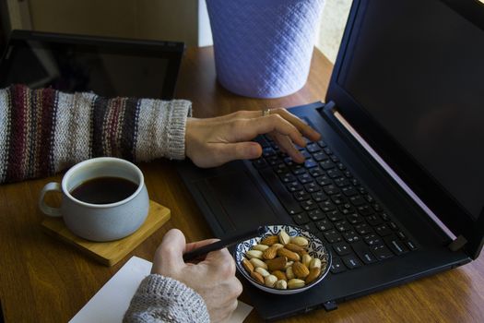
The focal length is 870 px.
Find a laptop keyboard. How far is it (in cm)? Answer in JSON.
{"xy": [333, 206], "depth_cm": 99.8}
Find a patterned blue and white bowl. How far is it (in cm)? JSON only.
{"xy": [291, 232], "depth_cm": 94.0}
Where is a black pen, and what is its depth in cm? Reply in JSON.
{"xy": [223, 244], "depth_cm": 88.9}
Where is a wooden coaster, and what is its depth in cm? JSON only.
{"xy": [111, 246], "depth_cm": 94.0}
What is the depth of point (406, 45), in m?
1.01
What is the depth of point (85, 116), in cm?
104.3
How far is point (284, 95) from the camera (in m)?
1.23
